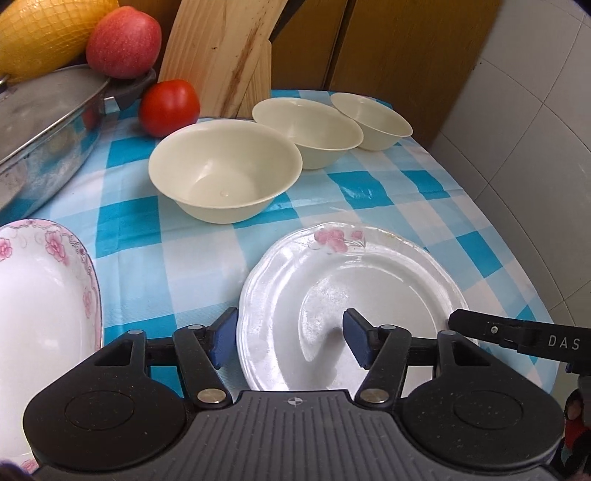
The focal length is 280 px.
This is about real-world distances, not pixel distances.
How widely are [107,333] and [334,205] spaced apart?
0.22 m

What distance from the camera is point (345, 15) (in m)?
0.32

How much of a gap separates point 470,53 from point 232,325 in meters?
0.71

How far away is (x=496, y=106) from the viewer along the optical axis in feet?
1.46

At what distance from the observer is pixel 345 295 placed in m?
0.18

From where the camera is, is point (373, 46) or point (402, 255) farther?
point (373, 46)

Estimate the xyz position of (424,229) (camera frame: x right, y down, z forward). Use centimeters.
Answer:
(13.5, -2.2, 26.6)

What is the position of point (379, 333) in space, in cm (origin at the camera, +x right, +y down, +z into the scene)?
(3.5, 3.4, 10.8)

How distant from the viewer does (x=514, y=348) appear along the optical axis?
0.12 metres

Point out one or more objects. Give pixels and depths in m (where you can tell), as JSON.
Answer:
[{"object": "pink flower", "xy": [333, 239], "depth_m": 0.196}, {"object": "netted pomelo", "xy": [44, 33]}, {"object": "apple", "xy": [123, 40]}, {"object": "metal lidded pan", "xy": [44, 133]}, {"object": "tiled wall", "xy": [535, 129]}, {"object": "tomato", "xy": [170, 107], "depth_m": 0.238}]

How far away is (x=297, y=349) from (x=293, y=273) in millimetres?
49

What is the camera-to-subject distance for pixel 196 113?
0.27m

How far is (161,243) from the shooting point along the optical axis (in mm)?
190

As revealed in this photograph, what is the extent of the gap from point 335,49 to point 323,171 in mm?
269

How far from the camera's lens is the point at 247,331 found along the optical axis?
0.14 meters

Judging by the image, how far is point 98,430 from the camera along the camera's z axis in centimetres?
4.0

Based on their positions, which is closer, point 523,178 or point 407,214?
point 407,214

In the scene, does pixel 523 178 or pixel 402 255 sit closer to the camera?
pixel 402 255
